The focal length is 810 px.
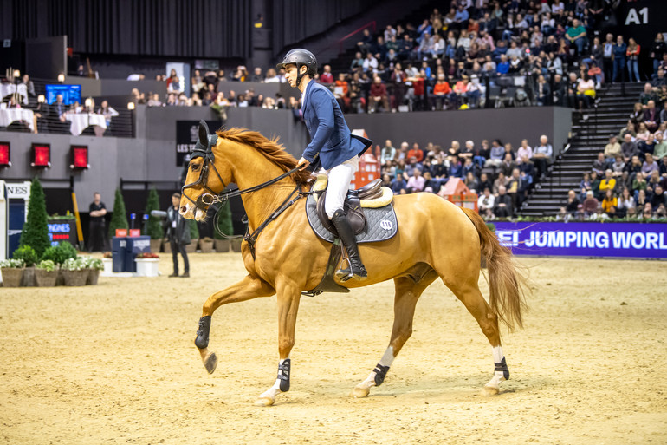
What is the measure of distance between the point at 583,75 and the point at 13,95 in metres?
20.3

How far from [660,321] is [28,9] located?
107ft

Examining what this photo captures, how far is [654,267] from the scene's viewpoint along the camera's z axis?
2131cm

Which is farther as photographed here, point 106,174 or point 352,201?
point 106,174

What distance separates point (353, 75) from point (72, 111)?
11.4 metres

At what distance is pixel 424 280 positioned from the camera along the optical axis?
8250 mm

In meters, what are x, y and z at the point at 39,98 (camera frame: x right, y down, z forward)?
(-10.53, -4.44, 28.89)

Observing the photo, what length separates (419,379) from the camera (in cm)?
836

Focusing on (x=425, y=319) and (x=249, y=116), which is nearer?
(x=425, y=319)

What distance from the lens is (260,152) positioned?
794cm

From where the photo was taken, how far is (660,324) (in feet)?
38.8

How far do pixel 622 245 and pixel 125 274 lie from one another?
46.7 ft

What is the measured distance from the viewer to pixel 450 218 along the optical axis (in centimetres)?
794

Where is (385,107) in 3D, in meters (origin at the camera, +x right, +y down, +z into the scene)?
(2.09, -4.59, 32.12)

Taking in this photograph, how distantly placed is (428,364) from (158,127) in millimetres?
24700

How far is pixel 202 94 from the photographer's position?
3328 cm

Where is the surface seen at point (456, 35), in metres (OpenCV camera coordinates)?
(5.23, -7.89, 34.16)

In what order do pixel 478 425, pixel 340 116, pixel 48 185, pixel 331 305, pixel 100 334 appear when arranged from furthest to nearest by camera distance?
pixel 48 185 > pixel 331 305 > pixel 100 334 > pixel 340 116 > pixel 478 425

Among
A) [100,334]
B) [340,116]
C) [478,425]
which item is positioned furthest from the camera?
[100,334]

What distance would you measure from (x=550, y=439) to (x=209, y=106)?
27.8m

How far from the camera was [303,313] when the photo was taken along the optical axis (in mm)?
13812

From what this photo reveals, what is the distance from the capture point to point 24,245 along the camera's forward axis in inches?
711
